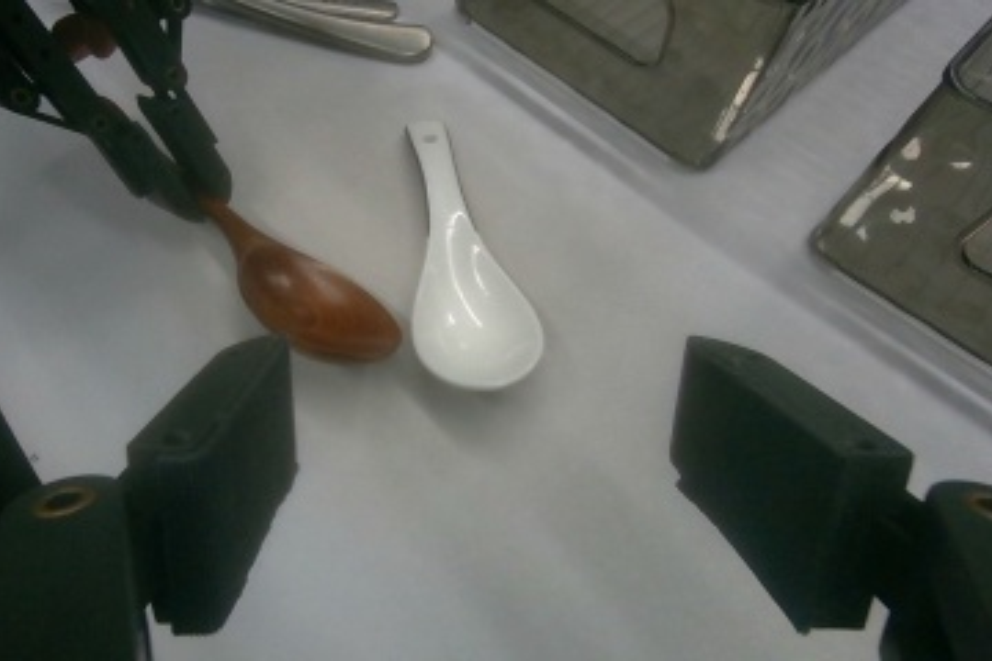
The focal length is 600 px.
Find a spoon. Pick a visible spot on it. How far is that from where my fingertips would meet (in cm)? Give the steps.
Where the fingertips would meet: at (476, 366), depth: about 11.2 cm
Spoon: at (307, 301), depth: about 20.0 cm
Ahead = object depth - fingertip depth = 20.0 - 11.2 = 8.8 cm
Right of the fingertips: about -4.9 cm
Down from the fingertips: about -1.6 cm
Straight-line distance = sqrt(ahead^2 + right^2 + down^2) = sqrt(8.8^2 + (-4.9)^2 + (-1.6)^2) = 10.2 cm
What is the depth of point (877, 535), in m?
0.067
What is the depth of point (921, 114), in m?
0.172
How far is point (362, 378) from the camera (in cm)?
20.9
